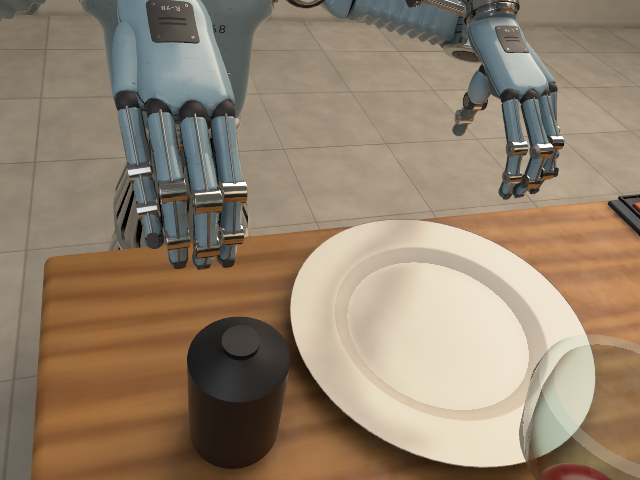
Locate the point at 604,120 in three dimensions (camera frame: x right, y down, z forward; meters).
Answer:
(1.612, -0.677, 3.126)

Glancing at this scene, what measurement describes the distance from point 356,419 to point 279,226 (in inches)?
57.92

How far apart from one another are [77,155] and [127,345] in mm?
1754

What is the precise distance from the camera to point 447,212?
227.7cm

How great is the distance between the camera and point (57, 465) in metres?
0.570

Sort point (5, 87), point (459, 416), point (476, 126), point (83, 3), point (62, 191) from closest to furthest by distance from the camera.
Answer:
point (459, 416), point (83, 3), point (62, 191), point (5, 87), point (476, 126)

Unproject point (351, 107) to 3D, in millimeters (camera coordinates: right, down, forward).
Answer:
(161, -678, 2823)

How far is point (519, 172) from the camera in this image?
62.1 centimetres

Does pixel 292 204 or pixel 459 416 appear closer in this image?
pixel 459 416

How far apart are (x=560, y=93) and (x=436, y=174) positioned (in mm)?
1378

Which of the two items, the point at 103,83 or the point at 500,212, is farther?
the point at 103,83

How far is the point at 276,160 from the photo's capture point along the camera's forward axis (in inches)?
93.72

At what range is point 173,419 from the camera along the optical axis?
2.050 ft

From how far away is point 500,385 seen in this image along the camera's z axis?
71.7 cm

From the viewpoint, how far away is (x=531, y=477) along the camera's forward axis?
2.079 feet

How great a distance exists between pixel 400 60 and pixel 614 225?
100.26 inches

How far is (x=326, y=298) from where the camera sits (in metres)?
0.766

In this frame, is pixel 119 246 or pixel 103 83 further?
pixel 103 83

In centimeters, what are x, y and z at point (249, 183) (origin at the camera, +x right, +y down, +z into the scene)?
(-28.5, -22.9, 223.4)

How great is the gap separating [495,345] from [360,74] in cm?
259.3

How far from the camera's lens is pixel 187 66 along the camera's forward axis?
38.9cm

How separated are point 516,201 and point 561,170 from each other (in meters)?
0.426

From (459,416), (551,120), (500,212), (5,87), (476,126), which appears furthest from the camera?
(476,126)
